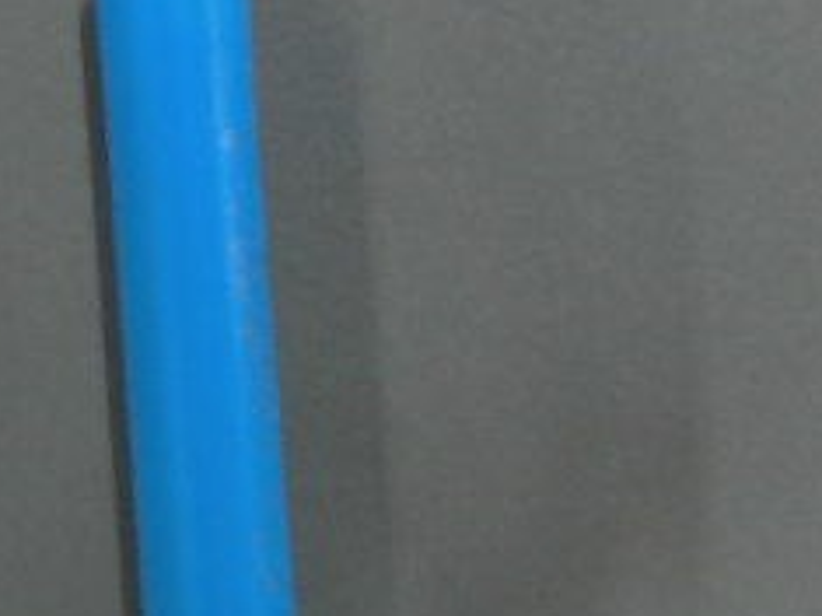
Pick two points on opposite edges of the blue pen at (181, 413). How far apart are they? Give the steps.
Actual size ≈ 1.4 cm
Opposite edges: (130, 417), (277, 406)
Size in pixels = √((277 − 130)² + (417 − 406)²) = 147 px
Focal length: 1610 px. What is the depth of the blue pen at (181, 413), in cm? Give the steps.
Depth = focal length × actual size / size in pixels = 1610 × 1.4 / 147 = 15.3 cm
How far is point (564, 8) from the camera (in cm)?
17.2
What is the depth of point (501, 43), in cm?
17.1
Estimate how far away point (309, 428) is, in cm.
16.9
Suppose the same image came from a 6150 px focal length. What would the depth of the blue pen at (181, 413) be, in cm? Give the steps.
Depth = focal length × actual size / size in pixels = 6150 × 1.4 / 147 = 58.6 cm
